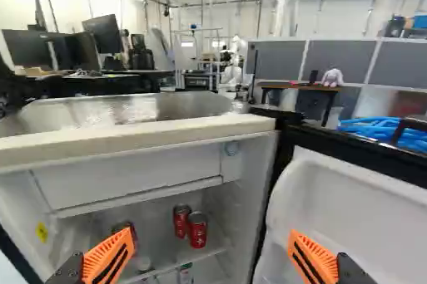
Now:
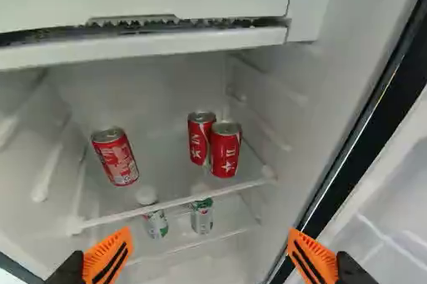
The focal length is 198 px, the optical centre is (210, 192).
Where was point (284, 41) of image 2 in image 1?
[222, 183]
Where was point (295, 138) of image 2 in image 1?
[239, 224]
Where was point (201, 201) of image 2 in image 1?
[184, 265]
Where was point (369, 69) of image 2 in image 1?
[259, 202]
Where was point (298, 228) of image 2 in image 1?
[251, 281]
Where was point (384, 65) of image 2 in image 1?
[265, 201]
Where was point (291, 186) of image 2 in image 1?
[242, 252]
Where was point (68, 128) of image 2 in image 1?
[90, 217]
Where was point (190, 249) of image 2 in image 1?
out of view
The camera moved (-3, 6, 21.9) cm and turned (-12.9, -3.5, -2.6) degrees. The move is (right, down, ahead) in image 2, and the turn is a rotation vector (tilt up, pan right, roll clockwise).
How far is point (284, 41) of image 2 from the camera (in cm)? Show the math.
Same point in image 1: (222, 183)
Lens distortion: small
Corrected for the turn = (222, 183) rotated by (12.9, 3.5, 2.6) degrees = (236, 138)
Parallax in y = 138 - 41 = 97 px
Pixels from centre = 138 - 192 = -54 px
Depth = (focal length * move down - pixels from centre * move ahead) / parallax = (198 * 6 - (-54) * 21.9) / 97 = (1188 - (-1182.6)) / 97 = 2370.6 / 97 = 24.4 cm
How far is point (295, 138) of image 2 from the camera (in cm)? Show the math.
Same point in image 1: (239, 224)
Lens distortion: small
Corrected for the turn = (239, 224) rotated by (12.9, 3.5, 2.6) degrees = (251, 181)
Parallax in x = 251 - 295 = -44 px
Pixels from centre = 251 - 210 = 41 px
Depth = (focal length * move right - pixels from centre * move ahead) / parallax = (198 * (-3) - 41 * 21.9) / (-44) = (-594 - 897.9) / (-44) = -1491.9 / (-44) = 33.9 cm
